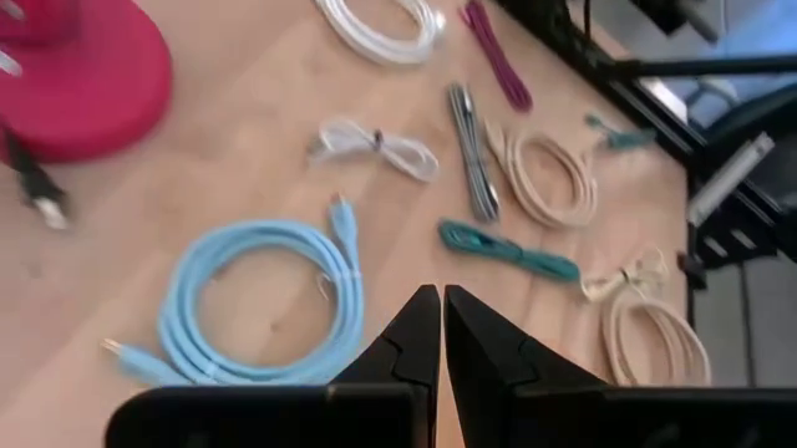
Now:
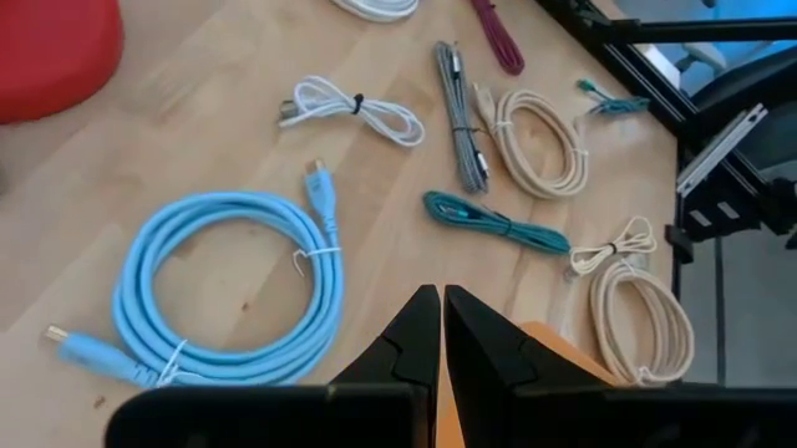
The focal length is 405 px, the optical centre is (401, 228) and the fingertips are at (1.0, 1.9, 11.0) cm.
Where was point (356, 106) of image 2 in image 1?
[377, 144]
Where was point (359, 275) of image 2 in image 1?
[378, 299]
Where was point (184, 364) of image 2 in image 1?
[220, 376]
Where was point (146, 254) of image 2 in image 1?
[189, 277]
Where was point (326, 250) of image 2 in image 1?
[349, 275]
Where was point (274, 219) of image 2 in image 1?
[302, 246]
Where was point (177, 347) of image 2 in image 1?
[214, 362]
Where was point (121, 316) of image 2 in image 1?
[166, 332]
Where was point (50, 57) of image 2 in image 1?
[116, 105]
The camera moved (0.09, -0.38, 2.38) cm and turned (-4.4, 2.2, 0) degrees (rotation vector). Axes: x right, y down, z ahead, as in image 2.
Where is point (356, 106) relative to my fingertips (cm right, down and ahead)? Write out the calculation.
In image 1: (377, 144)
Lens distortion: small
Corrected for the turn = (377, 144) rotated by (4.4, -2.2, 0) degrees = (361, 111)
Disparity in x = 361 - 356 = 5 px, too small to triangulate
Estimated depth ≈ 32.5 cm
Right of the camera = (x - centre x) · depth / focal length = (356 - 401) · 32.5 / 405 = -3.6 cm
Down from the camera = (y - centre y) · depth / focal length = (106 - 228) · 32.5 / 405 = -9.8 cm
Offset = (right, down, depth) - fingertips = (-3.6, -9.8, 32.5) - (1.0, 1.9, 11.0) = (-4.6, -11.7, 21.5) cm
Between the fingers? no
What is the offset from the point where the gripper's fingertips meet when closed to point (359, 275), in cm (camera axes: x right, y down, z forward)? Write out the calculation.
In image 1: (378, 299)
Lens distortion: small
Corrected for the turn = (378, 299) rotated by (4.4, -2.2, 0) degrees = (363, 267)
Disparity in y = 267 - 275 = -8 px, too small to triangulate
Estimated depth ≈ 30.2 cm
Right of the camera = (x - centre x) · depth / focal length = (359 - 401) · 30.2 / 405 = -3.1 cm
Down from the camera = (y - centre y) · depth / focal length = (275 - 228) · 30.2 / 405 = 3.5 cm
Offset = (right, down, depth) - fingertips = (-3.1, 3.5, 30.2) - (1.0, 1.9, 11.0) = (-4.1, 1.6, 19.2) cm
Between the fingers? no
